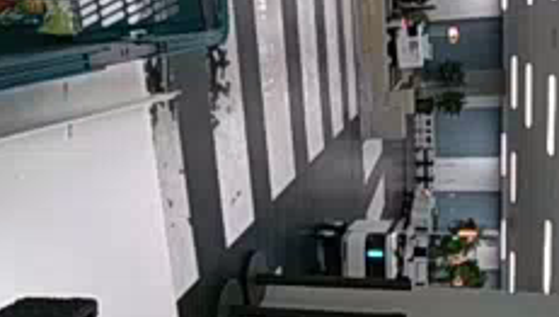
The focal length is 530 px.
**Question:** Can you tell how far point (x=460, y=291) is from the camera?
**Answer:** 9.8 ft

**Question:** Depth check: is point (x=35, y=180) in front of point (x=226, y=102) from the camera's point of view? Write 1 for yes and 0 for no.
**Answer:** 1

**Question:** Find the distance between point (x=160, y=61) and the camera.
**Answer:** 6.8 ft

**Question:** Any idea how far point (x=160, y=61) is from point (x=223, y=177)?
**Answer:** 2.5 ft

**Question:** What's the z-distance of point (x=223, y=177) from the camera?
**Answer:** 8.7 ft

